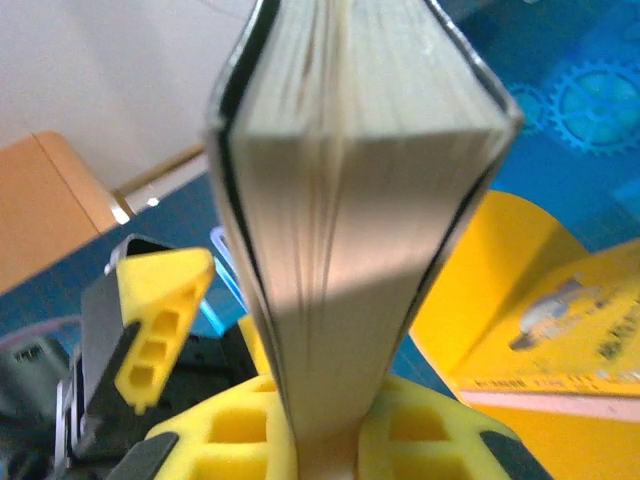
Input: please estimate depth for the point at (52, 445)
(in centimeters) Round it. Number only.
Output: 22
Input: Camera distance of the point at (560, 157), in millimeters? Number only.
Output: 580
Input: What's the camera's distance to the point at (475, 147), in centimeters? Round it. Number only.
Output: 4
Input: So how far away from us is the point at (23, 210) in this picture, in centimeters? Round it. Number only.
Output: 159
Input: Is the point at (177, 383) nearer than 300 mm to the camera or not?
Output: Yep.
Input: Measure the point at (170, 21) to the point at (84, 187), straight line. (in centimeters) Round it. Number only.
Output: 82
